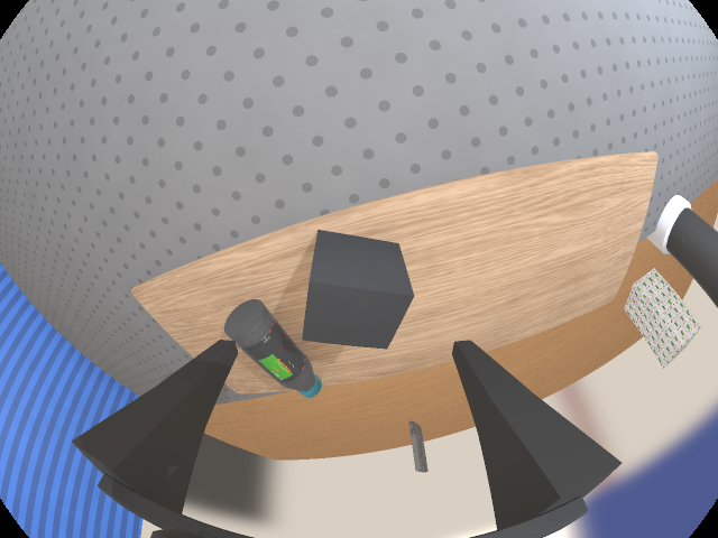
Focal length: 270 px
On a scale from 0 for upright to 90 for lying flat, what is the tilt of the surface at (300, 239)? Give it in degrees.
~90 degrees
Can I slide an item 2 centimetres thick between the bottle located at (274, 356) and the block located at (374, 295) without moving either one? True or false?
True
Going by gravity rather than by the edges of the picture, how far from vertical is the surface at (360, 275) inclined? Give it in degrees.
~0 degrees
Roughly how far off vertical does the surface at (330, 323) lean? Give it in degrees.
~90 degrees
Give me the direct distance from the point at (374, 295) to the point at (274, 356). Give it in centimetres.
~13 centimetres
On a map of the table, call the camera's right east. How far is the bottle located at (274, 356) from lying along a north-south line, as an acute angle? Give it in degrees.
~15 degrees
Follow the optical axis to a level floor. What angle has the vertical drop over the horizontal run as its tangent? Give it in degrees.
~52 degrees
